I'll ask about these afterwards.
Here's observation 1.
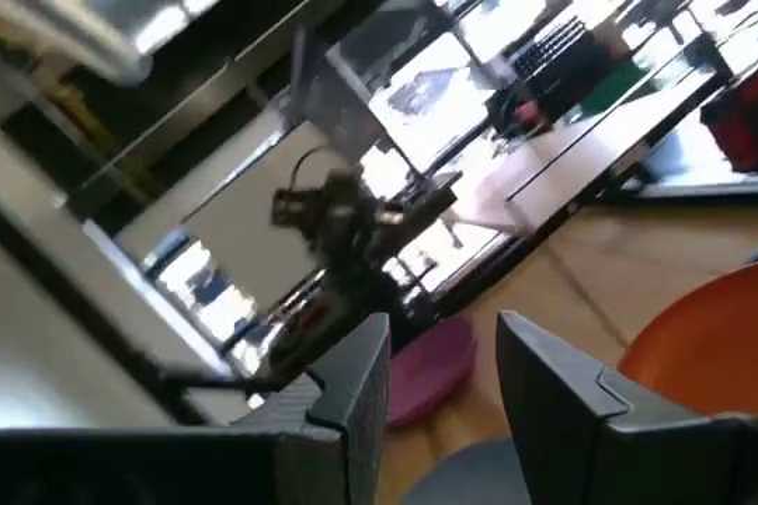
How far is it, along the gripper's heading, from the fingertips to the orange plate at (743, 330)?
18.7 centimeters.

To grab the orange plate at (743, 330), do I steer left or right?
Right.

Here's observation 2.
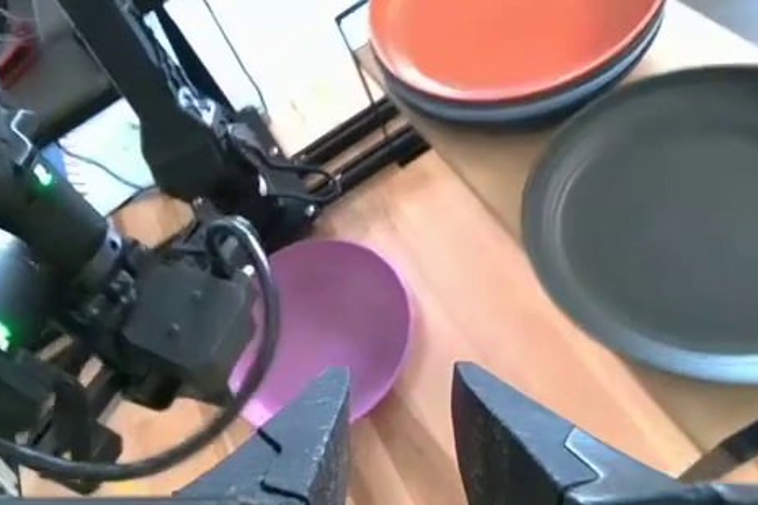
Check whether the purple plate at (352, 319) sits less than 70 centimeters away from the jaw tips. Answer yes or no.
Yes.

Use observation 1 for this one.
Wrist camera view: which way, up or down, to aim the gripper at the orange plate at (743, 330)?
Down.

